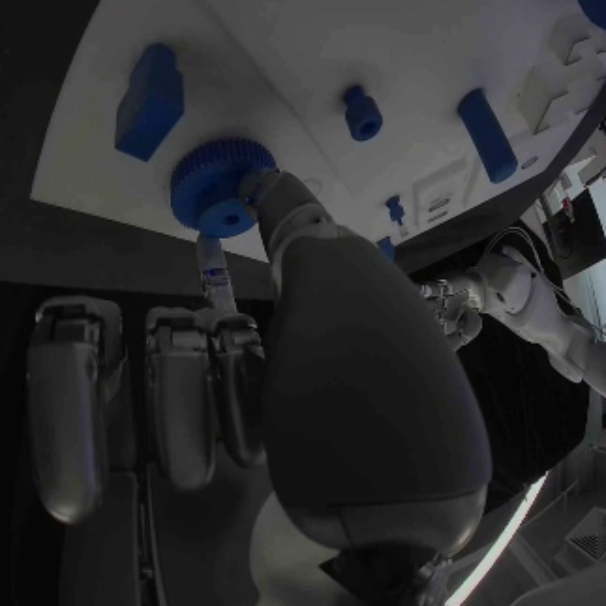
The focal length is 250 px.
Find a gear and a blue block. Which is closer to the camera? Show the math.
Gear: at (207, 179), depth ≈ 11.5 cm
Blue block: at (151, 104), depth ≈ 5.6 cm
Comparison: 5.6 < 11.5
Answer: blue block
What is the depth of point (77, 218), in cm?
12.3
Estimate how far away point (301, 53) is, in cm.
6.8
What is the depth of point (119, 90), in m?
0.071
